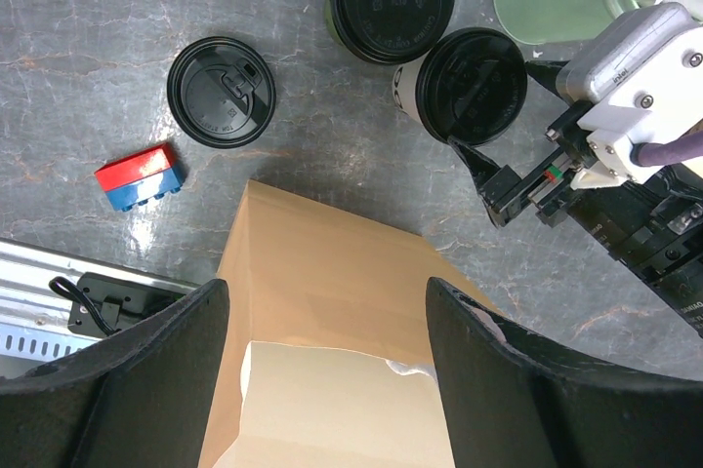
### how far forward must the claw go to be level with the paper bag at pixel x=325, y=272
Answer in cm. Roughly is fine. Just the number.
8

